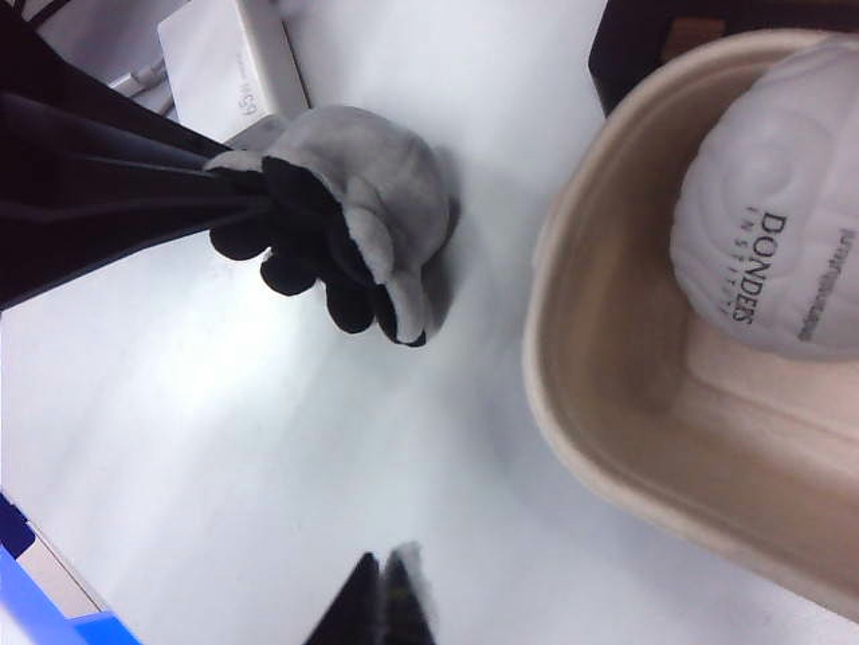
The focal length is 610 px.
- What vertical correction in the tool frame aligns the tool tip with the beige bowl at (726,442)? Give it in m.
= 0.038 down
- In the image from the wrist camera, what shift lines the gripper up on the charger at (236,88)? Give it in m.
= 0.070 left; 0.036 up
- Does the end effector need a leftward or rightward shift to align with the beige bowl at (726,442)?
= right
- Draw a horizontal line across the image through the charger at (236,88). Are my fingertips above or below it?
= below
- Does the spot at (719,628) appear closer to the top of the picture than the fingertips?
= no
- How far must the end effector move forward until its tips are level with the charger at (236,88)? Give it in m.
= 0.177
